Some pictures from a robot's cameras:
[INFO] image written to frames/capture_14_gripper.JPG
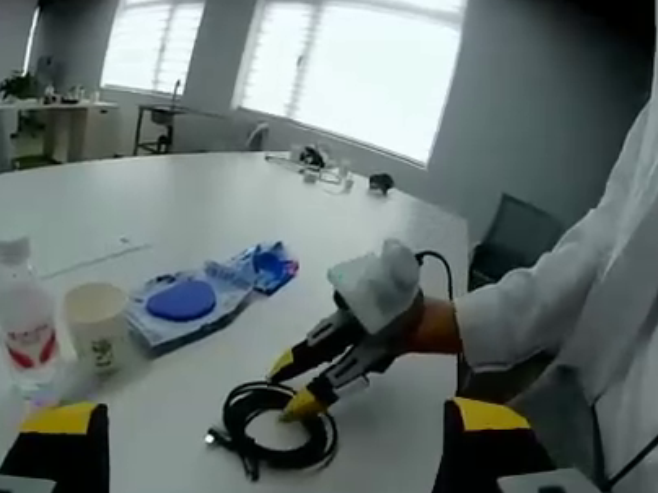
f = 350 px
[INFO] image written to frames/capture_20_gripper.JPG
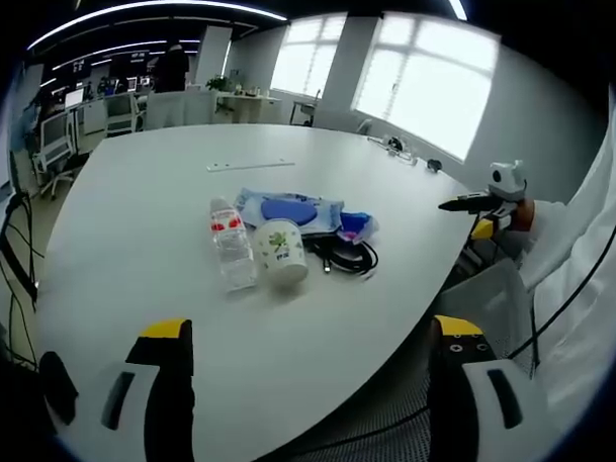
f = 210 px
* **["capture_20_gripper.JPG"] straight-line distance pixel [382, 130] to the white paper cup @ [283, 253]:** 106.6 inches
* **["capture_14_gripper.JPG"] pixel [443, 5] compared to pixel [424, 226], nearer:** pixel [424, 226]
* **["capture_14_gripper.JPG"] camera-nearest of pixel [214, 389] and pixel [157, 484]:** pixel [157, 484]
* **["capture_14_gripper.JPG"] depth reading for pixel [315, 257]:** 29.0 inches
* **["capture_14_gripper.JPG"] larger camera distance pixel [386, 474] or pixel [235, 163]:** pixel [235, 163]
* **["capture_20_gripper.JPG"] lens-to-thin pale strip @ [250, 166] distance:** 23.5 inches
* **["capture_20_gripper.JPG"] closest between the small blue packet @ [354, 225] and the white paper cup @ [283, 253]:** the white paper cup
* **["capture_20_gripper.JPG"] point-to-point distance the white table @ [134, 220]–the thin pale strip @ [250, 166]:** 14.7 inches
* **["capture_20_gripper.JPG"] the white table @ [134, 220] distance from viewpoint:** 12.1 inches
